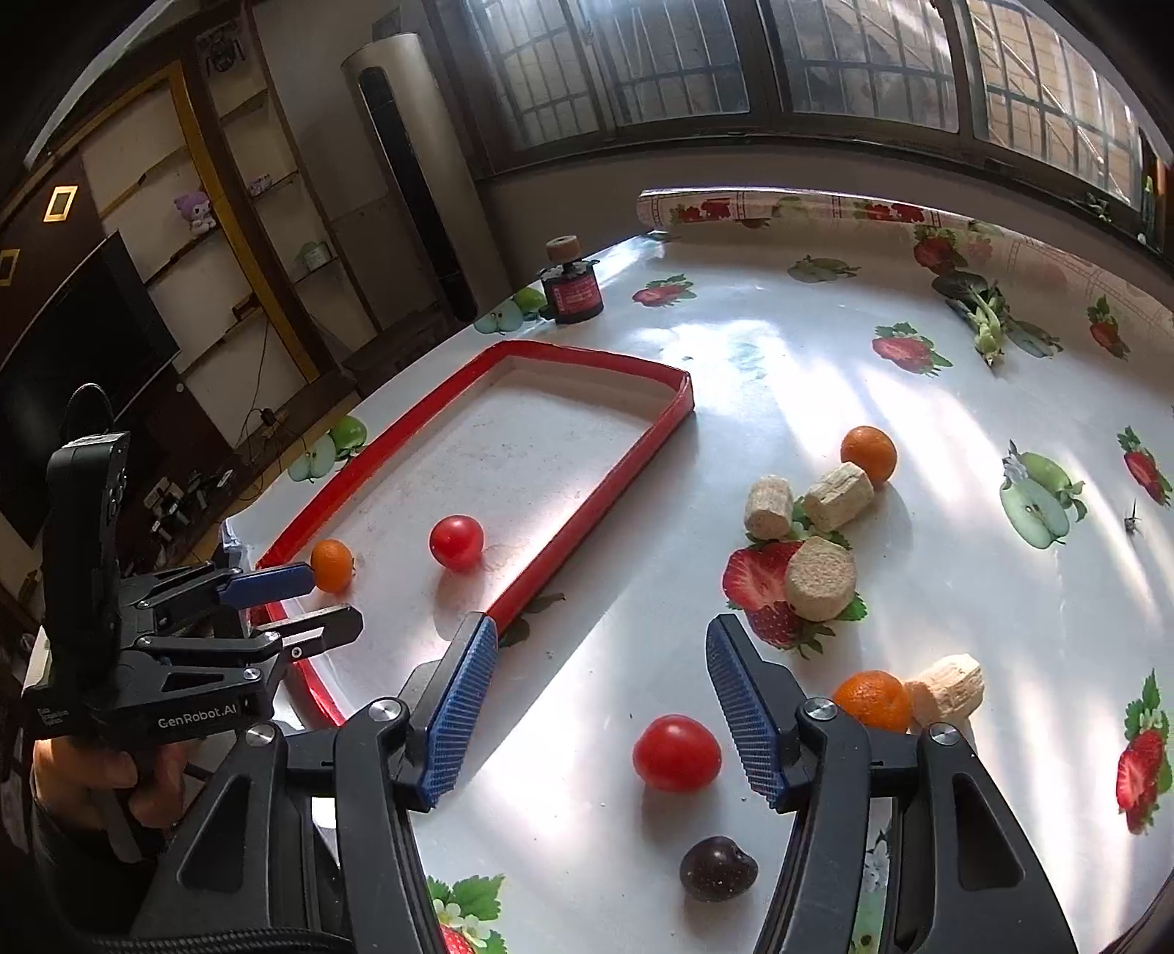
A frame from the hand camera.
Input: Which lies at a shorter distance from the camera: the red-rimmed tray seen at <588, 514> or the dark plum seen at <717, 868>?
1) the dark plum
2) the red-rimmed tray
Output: 1
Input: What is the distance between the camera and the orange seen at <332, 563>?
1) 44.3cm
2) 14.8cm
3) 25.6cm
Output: 3
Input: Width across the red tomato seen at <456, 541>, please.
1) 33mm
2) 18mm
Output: 1
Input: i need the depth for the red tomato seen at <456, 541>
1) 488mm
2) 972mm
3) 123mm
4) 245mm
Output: 4
